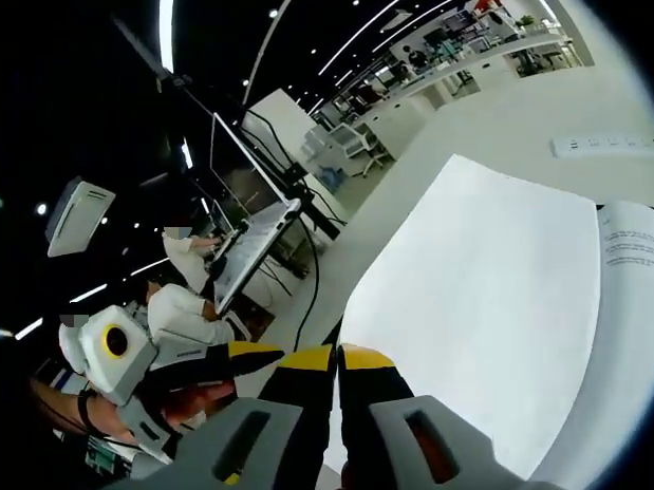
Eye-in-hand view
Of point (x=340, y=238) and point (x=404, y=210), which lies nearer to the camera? Point (x=404, y=210), by the look of it.
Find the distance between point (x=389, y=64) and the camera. Approximately 3706 mm.
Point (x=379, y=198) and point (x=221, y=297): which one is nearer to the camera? Pretty sure it's point (x=221, y=297).
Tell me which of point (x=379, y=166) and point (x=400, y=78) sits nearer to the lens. Point (x=379, y=166), it seems.
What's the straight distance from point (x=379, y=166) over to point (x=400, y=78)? Somewhere around 2846 mm.
